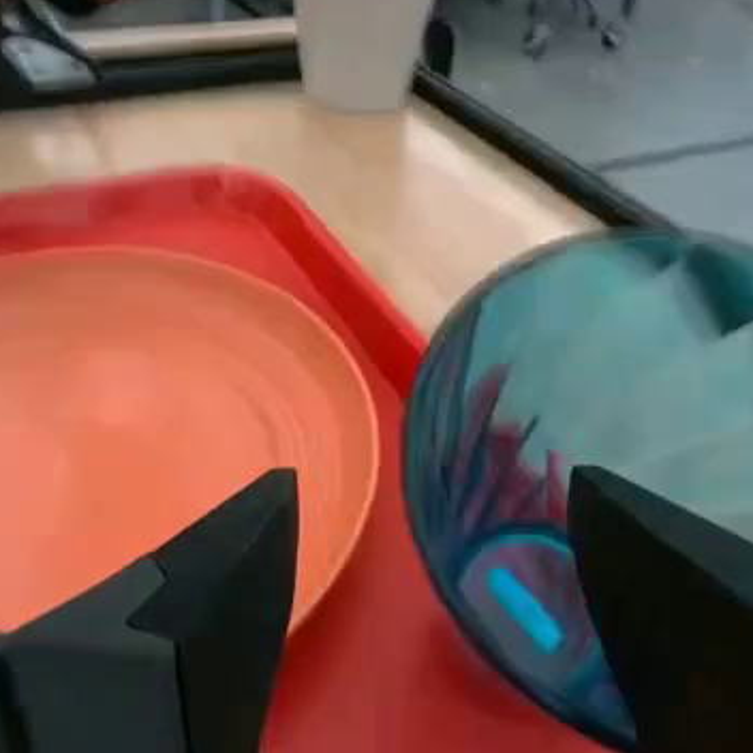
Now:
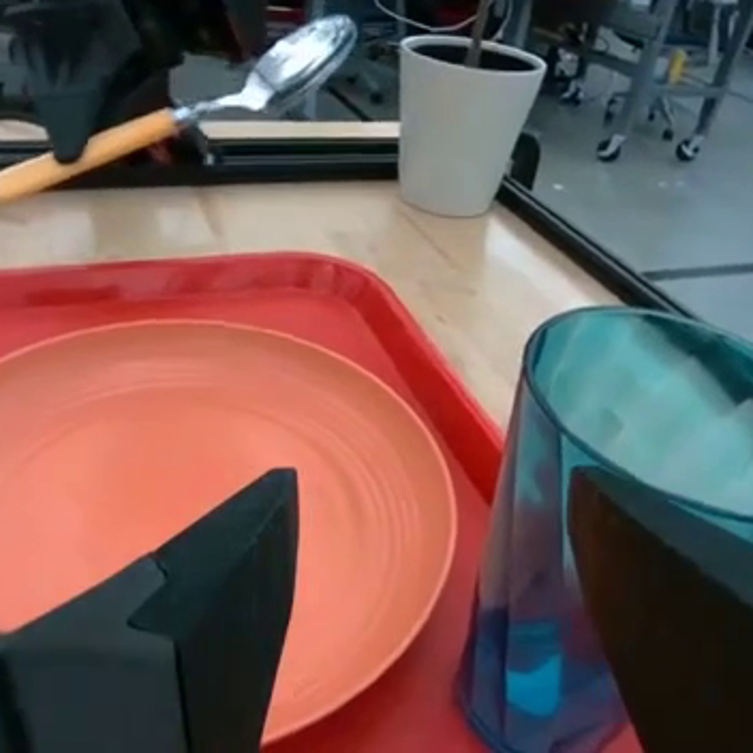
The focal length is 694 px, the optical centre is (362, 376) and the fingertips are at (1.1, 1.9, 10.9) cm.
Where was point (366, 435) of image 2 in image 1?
[279, 358]
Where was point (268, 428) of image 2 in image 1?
[172, 364]
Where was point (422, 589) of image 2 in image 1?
[349, 508]
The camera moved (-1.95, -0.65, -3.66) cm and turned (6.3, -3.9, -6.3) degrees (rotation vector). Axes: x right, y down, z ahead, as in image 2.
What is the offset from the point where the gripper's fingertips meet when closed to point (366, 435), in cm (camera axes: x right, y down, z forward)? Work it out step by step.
In image 1: (279, 358)
Lens distortion: small
Without the rotation = (279, 358) rotated by (-6.3, 3.9, 6.3) degrees = (325, 428)
Shift in x = 325 - 366 = -41 px
Pixels from centre = 325 - 362 = -37 px
Depth = (focal length * move right - pixels from centre * move ahead) / shift = (694 * (-1.95) - (-37) * (-3.66)) / (-41) = (-1353.3 - 135.42) / (-41) = -1488.72 / (-41) = 36.3 cm
Right of the camera = (x - centre x) * depth / focal length = (366 - 362) * 36.3 / 694 = 0.2 cm
Down from the camera = (y - centre y) * depth / focal length = (435 - 376) * 36.3 / 694 = 3.1 cm
From the fingertips = (right, down, depth) - fingertips = (0.2, 3.1, 36.3) - (1.1, 1.9, 10.9) = (-0.9, 1.2, 25.4) cm
Between the fingers? no
